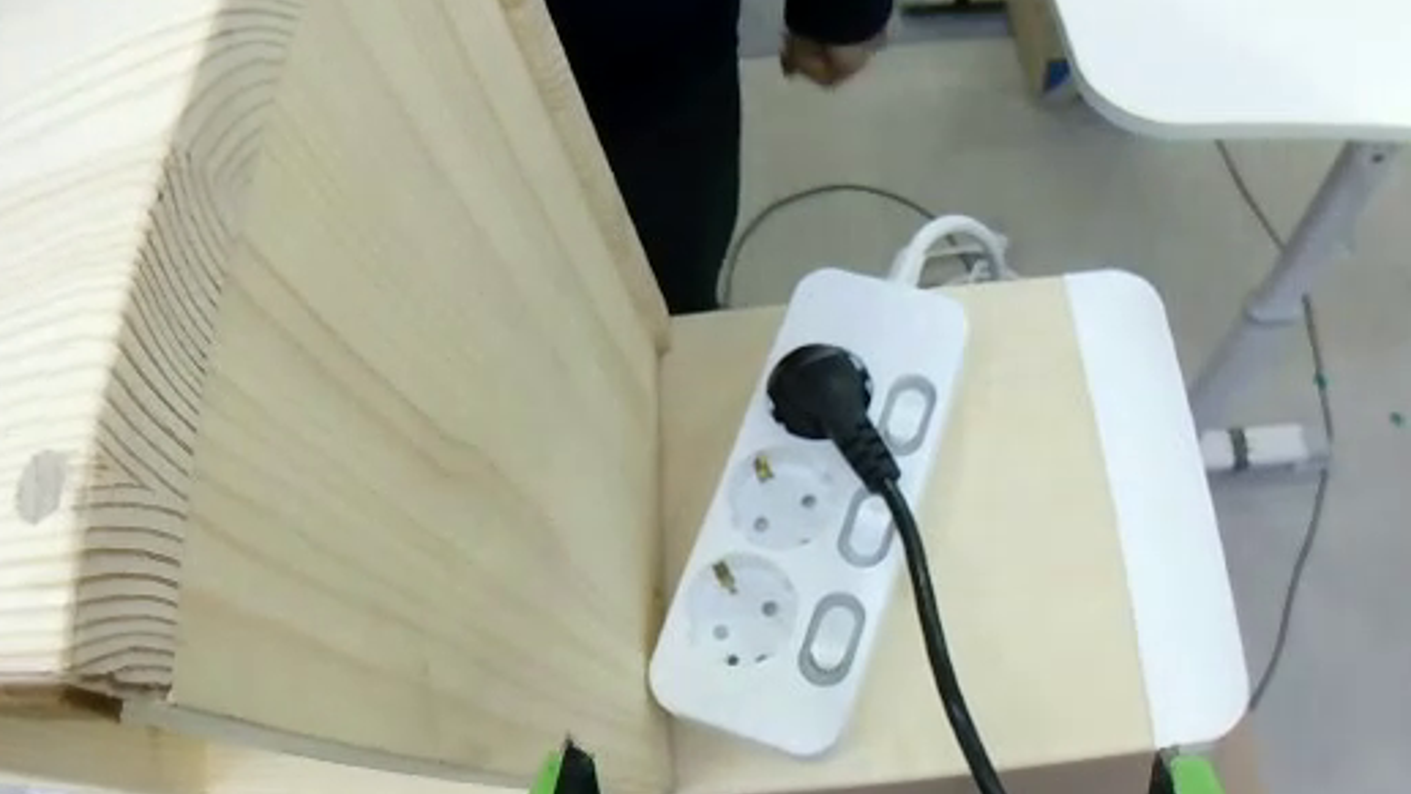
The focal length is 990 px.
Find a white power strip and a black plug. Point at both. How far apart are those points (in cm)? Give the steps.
White power strip: at (792, 566), depth ≈ 33.9 cm
Black plug: at (817, 388), depth ≈ 33.7 cm
Gap in the image plane ≈ 6.1 cm
Depth gap = 33.9 - 33.7 = 0.2 cm
Straight-line distance = √(gap in the image plane² + depth gap²) = √(6.1² + 0.2²) = 6.1 cm
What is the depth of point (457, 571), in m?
0.179
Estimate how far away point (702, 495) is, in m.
0.385
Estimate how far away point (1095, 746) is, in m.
0.345
